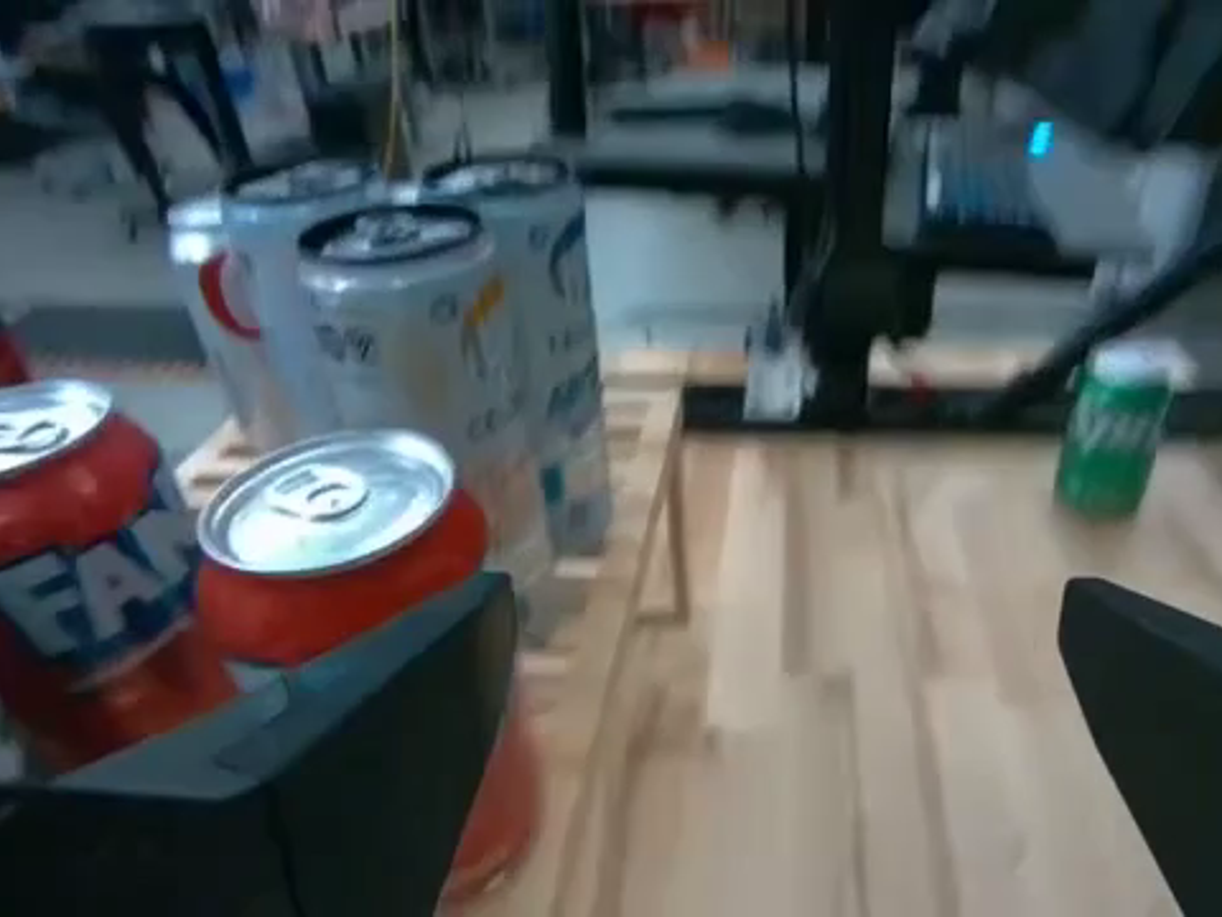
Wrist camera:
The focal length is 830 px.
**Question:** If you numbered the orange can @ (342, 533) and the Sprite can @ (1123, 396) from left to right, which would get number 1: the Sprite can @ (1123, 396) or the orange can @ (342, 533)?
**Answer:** the orange can

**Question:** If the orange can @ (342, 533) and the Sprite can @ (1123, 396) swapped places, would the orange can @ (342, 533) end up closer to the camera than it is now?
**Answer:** no

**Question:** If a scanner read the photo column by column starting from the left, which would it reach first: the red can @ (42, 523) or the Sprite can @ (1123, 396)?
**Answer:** the red can

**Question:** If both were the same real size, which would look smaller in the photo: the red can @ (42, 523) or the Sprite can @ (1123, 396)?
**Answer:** the Sprite can

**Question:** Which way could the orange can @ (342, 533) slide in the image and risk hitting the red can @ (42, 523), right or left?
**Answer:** left

